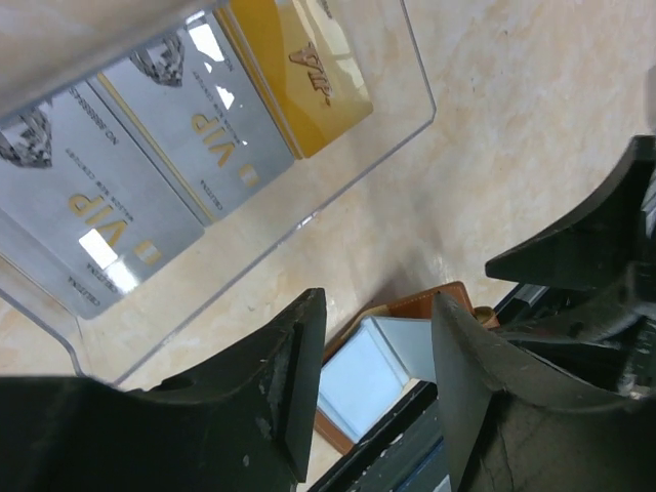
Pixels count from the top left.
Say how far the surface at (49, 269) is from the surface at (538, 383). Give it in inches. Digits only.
8.0
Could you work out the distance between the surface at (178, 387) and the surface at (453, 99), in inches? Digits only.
11.9
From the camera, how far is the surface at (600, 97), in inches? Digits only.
17.2
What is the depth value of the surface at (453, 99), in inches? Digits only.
12.5
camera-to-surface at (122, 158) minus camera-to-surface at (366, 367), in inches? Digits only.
-5.5
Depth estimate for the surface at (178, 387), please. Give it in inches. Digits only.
2.8
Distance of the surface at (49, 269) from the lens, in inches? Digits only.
8.0
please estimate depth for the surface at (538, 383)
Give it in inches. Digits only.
2.8
